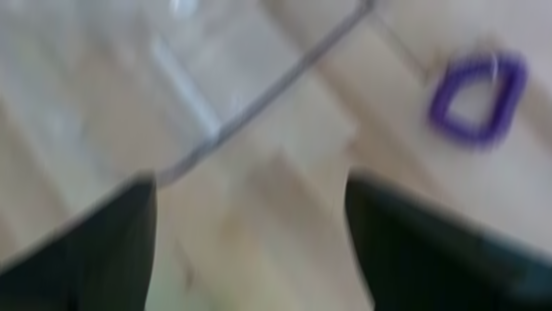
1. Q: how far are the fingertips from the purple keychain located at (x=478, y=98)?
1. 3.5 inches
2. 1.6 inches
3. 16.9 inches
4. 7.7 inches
4.
